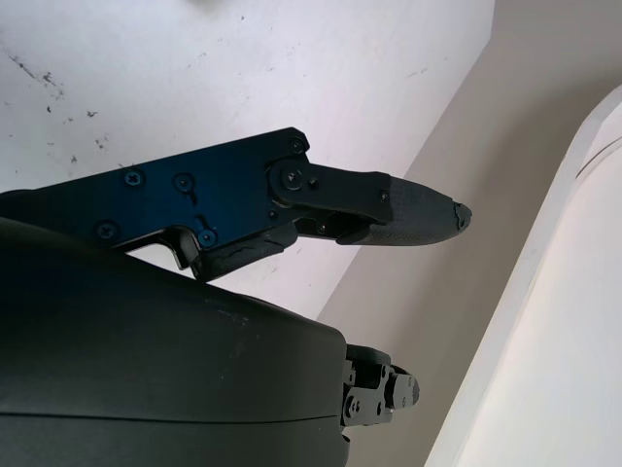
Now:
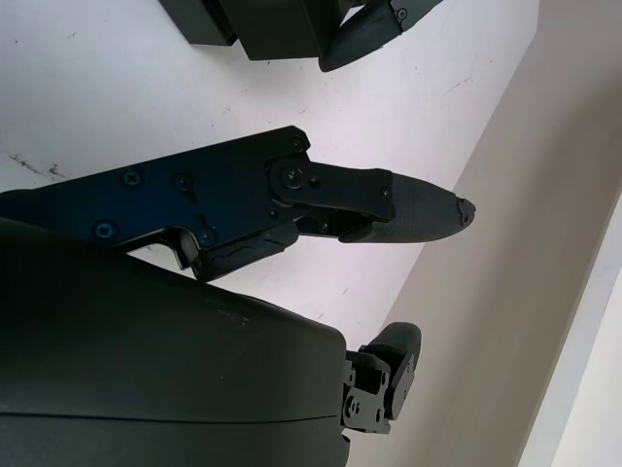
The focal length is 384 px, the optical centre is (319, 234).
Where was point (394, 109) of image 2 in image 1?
[354, 84]
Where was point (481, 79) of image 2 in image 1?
[437, 73]
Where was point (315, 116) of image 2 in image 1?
[281, 75]
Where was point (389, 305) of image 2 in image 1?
[339, 274]
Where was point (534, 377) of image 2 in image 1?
[466, 352]
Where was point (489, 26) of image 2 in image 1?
[446, 25]
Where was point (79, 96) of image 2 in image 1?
[72, 12]
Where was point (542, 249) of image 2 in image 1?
[483, 240]
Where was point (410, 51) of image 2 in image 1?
[372, 33]
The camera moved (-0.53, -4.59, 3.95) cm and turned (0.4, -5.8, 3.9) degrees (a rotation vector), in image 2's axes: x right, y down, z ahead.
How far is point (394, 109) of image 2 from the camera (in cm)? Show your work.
Match in image 1: (354, 84)
Lens distortion: small
Corrected for the turn = (354, 84) rotated by (-0.4, 5.8, -3.9) degrees = (383, 82)
Parallax in y = 82 − 109 = -27 px
Pixels from centre = 82 − 234 = -152 px
Depth = (focal length × move down − pixels from centre × move ahead) / parallax = (384 × (-4.59) − (-152) × 3.95) / (-27) = (-1762.56 − (-600.4)) / (-27) = -1162.16 / (-27) = 43.0 cm
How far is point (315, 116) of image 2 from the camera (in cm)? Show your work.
Match in image 1: (281, 75)
Lens distortion: small
Corrected for the turn = (281, 75) rotated by (-0.4, 5.8, -3.9) degrees = (309, 81)
Parallax in y = 81 − 116 = -35 px
Pixels from centre = 81 − 234 = -153 px
Depth = (focal length × move down − pixels from centre × move ahead) / parallax = (384 × (-4.59) − (-153) × 3.95) / (-35) = (-1762.56 − (-604.35)) / (-35) = -1158.21 / (-35) = 33.1 cm
